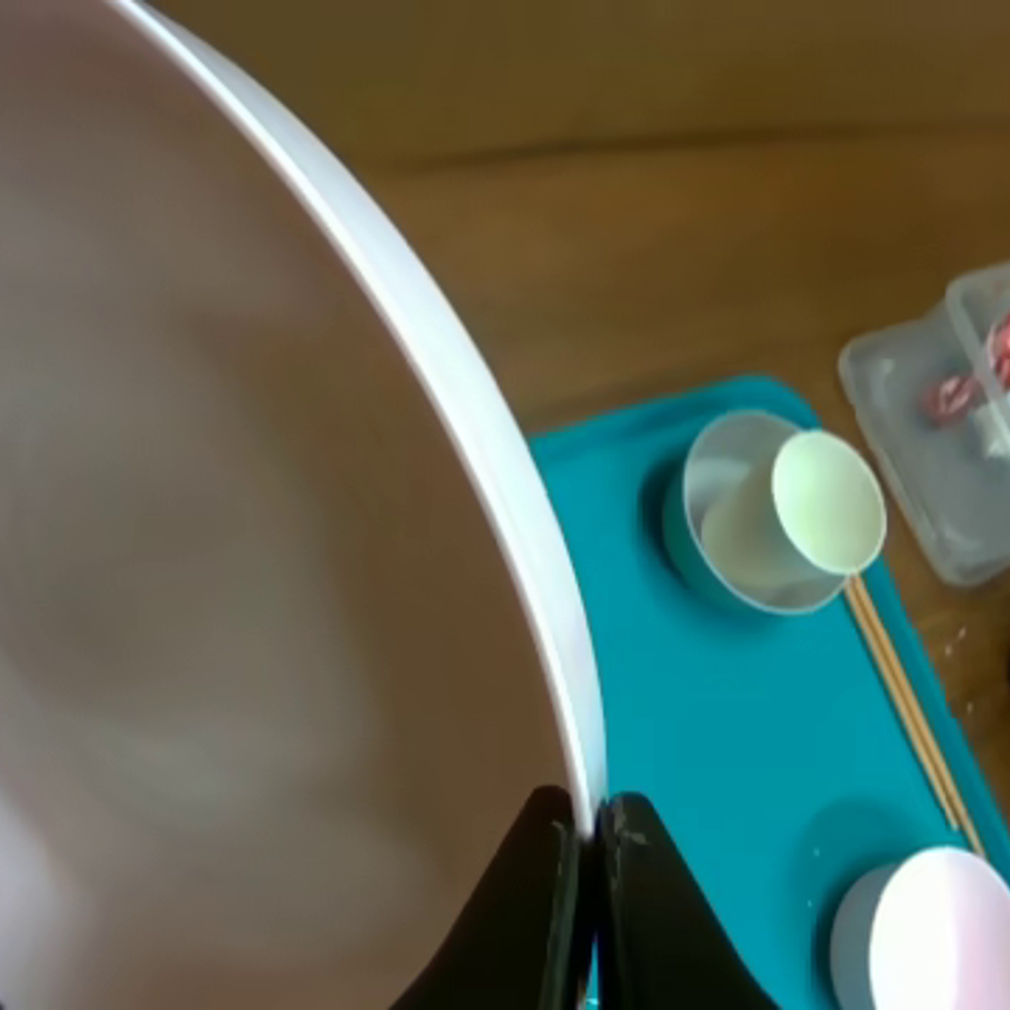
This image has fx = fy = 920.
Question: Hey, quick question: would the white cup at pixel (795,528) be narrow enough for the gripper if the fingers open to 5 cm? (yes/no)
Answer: No.

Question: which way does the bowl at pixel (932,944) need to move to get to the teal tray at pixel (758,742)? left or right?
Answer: Left.

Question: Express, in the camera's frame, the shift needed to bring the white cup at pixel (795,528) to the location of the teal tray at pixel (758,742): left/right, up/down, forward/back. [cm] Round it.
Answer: Left by 1 cm, down by 12 cm and forward by 6 cm.

